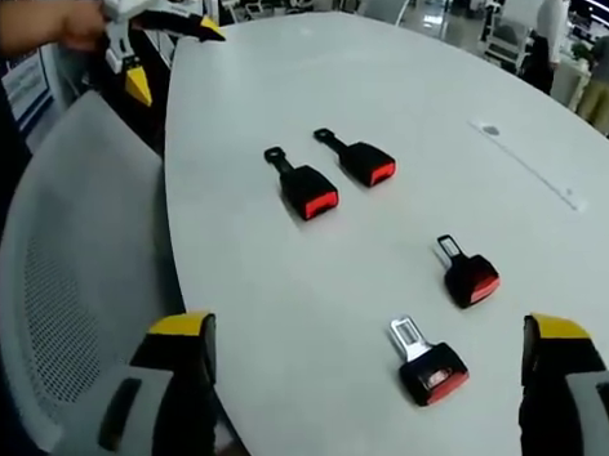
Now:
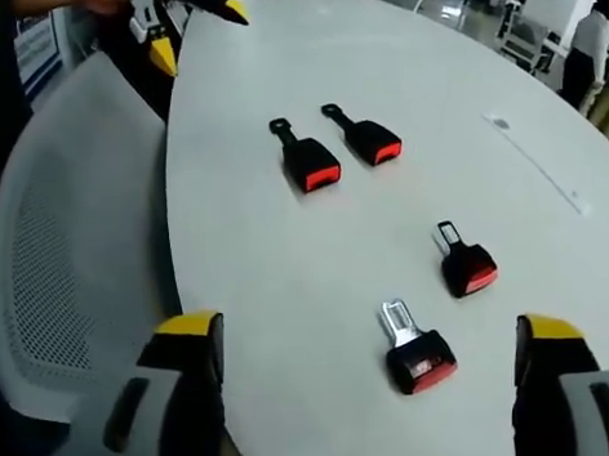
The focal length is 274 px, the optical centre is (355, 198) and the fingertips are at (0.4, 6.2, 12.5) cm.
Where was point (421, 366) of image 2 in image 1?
[434, 378]
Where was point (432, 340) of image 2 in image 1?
[443, 352]
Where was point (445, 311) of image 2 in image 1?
[452, 322]
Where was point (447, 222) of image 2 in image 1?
[446, 236]
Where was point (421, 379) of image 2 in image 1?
[435, 390]
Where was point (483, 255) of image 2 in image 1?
[484, 265]
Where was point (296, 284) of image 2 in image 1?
[304, 308]
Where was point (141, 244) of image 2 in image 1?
[147, 283]
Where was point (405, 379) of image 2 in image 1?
[420, 391]
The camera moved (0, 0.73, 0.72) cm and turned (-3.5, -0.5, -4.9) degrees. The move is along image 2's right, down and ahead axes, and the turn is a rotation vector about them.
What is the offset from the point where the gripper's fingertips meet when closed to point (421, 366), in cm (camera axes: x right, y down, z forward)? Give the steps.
In image 1: (434, 378)
Lens distortion: too large to triangulate
Depth by eye ≈ 18.6 cm
Right of the camera ≈ 5.3 cm
Down from the camera ≈ 13.6 cm
From the fingertips = (right, down, depth) - fingertips = (5.3, 13.6, 18.6) - (0.4, 6.2, 12.5) = (4.9, 7.4, 6.1) cm
Between the fingers? no
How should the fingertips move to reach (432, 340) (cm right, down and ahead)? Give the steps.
In image 1: (443, 352)
Lens distortion: too large to triangulate
Depth by eye ≈ 20.2 cm
Right of the camera ≈ 6.5 cm
Down from the camera ≈ 12.0 cm
From the fingertips = (right, down, depth) - fingertips = (6.5, 12.0, 20.2) - (0.4, 6.2, 12.5) = (6.1, 5.8, 7.7) cm
Between the fingers? no
